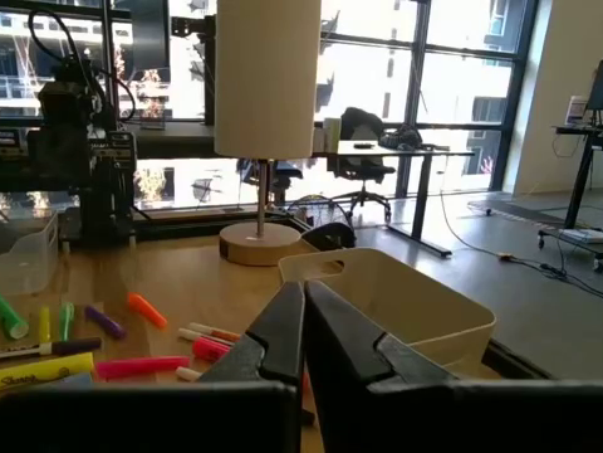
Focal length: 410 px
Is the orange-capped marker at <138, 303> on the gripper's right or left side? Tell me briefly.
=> Left for the orange-capped marker at <138, 303>.
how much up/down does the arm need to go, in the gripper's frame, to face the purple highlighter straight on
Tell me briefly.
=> Just 20.4 centimeters down.
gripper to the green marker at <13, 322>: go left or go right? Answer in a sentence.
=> That's left.
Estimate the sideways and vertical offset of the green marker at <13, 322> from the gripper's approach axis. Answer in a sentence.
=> You'd move 28.8 centimeters left and 19.5 centimeters down.
